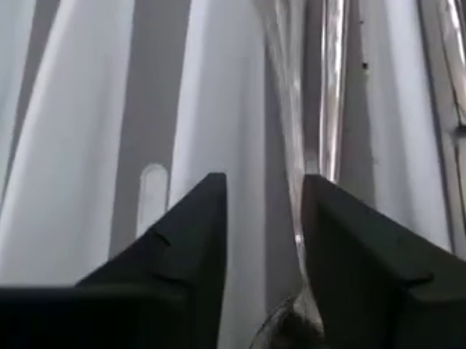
How far forward is the spoon seen at column 285, row 118, measured from the fingertips along where the gripper points?
roughly 4.1 centimetres
What move in the plane normal to the approach direction makes the tool tip face the spoon seen at column 285, row 118 head-on?
right by 0.9 centimetres and up by 0.5 centimetres
